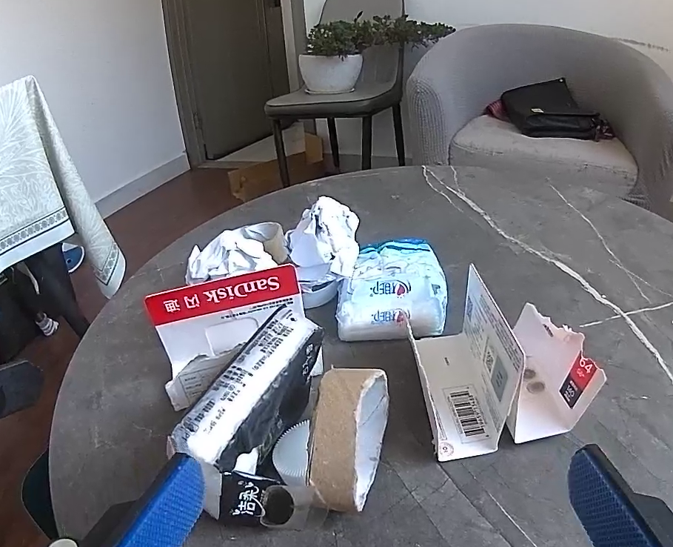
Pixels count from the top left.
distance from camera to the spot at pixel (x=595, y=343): 0.213m.
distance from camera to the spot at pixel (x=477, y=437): 0.174m.
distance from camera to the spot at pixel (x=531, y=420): 0.173m.
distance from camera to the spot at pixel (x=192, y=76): 2.270m.
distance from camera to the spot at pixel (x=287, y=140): 2.786m.
